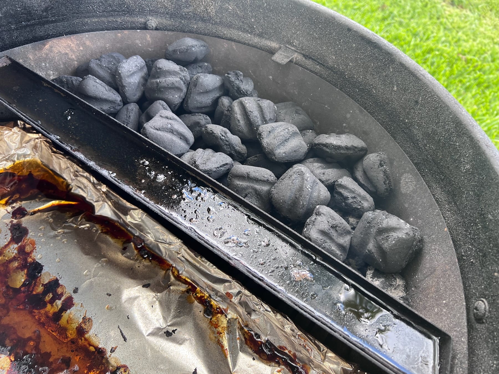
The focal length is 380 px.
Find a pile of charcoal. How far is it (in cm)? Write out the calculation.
Pixel: (256, 150)
Endpoints: (99, 58), (420, 245)
Apparent size = √((420 - 99)² + (245 - 58)²) = 371 px
Real size ≈ 35.7 cm
Depth = focal length · real size / apparent size = 380 · 35.7 / 371 = 36.6 cm
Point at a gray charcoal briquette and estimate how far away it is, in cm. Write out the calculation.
Pixel: (385, 241)
Endpoints: (353, 232), (420, 250)
Apparent size = √((420 - 353)² + (250 - 232)²) = 69 px
Real size ≈ 5.4 cm
Depth = focal length · real size / apparent size = 380 · 5.4 / 69 = 29.7 cm
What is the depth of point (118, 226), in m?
0.296
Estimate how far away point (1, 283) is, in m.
0.281
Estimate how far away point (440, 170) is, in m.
0.299
